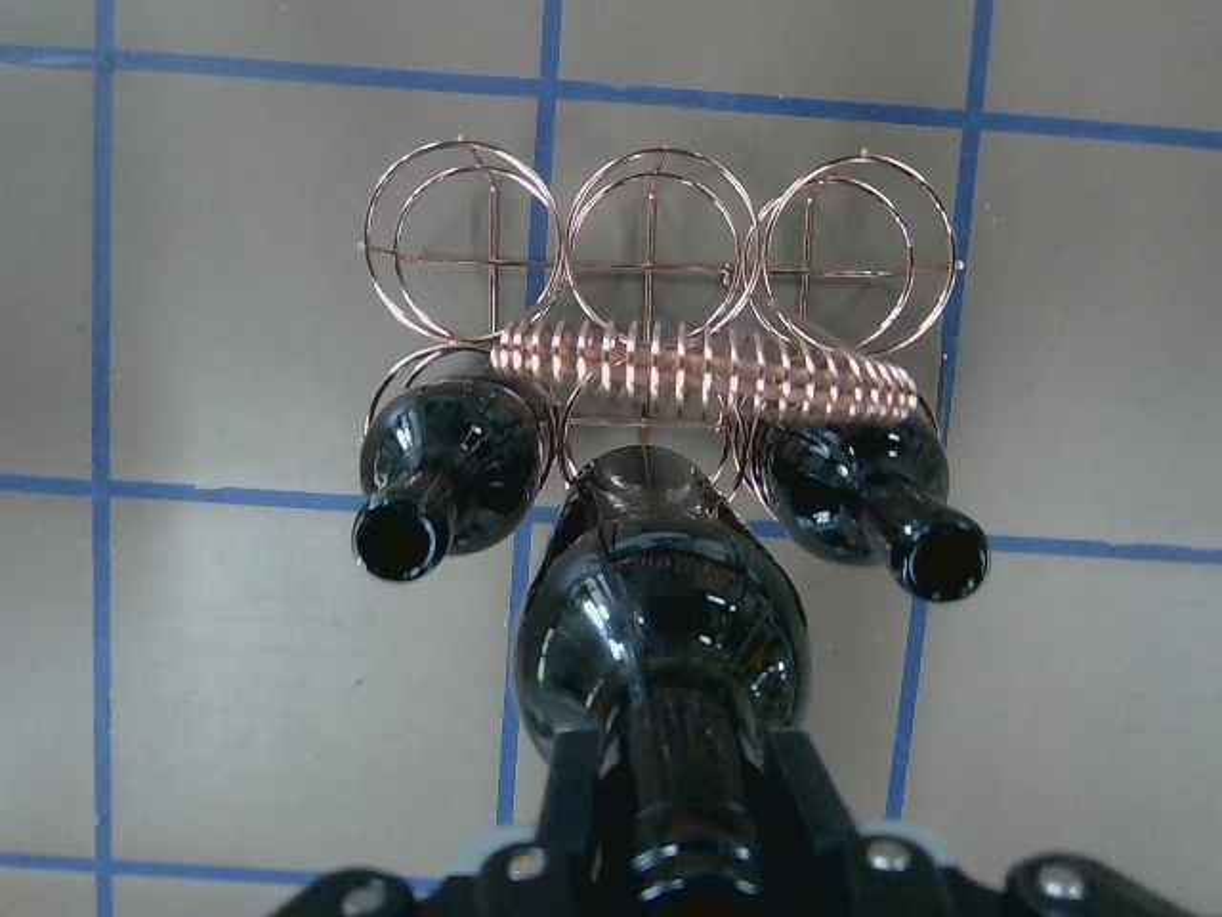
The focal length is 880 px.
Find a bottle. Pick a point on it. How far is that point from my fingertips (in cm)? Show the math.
Where the fingertips would meet: at (682, 784), depth ≈ 16.0 cm
Bottle: at (455, 449), depth ≈ 31.5 cm
Forward = object depth − fingertip depth = 31.5 − 16.0 = 15.5 cm
Right of the fingertips ≈ -7.0 cm
Down from the fingertips ≈ -6.1 cm
Total distance = √(forward² + right² + down²) = √(15.5² + (-7.0)² + (-6.1)²) = 18.1 cm
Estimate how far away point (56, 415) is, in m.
0.50
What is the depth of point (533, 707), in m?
0.21
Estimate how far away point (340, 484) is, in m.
0.51
